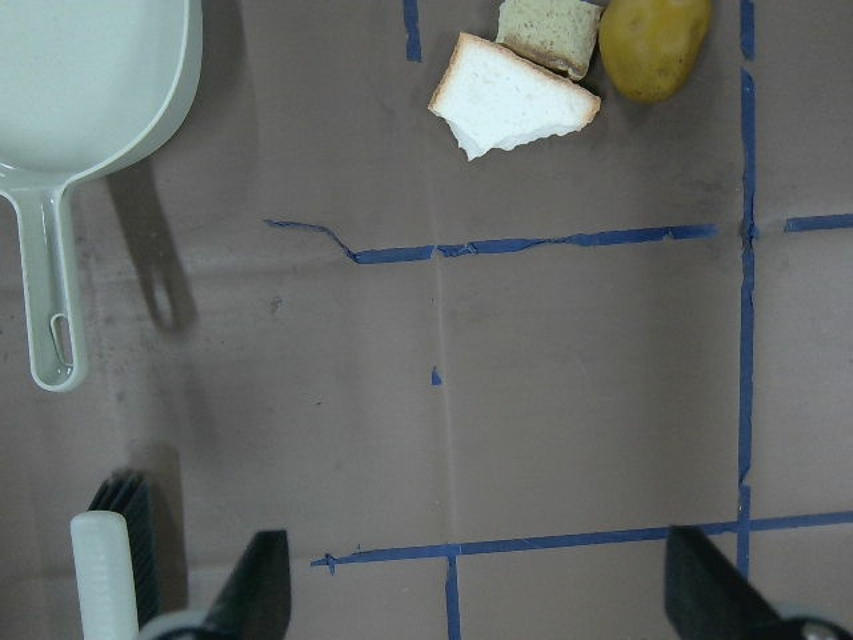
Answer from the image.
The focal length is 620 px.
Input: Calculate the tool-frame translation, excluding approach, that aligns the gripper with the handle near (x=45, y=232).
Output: left: 0.253 metres; up: 0.087 metres
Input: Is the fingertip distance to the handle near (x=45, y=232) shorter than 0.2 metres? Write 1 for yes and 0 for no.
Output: 0
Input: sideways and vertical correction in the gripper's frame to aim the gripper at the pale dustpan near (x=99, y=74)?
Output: left: 0.245 metres; up: 0.199 metres
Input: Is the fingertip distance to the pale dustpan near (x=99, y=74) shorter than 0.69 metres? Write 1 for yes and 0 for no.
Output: 1
